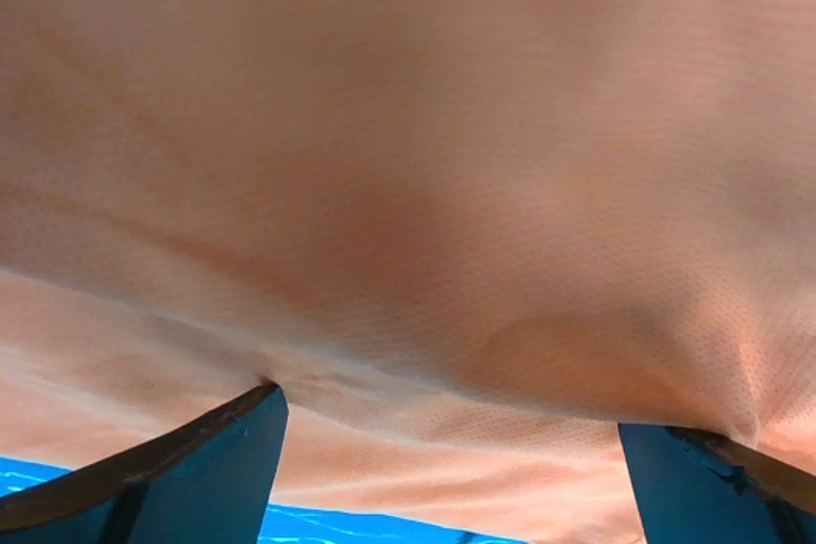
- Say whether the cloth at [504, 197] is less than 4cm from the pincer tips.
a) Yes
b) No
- b
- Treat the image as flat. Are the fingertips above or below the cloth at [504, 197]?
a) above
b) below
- b
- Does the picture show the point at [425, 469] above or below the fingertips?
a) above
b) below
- b
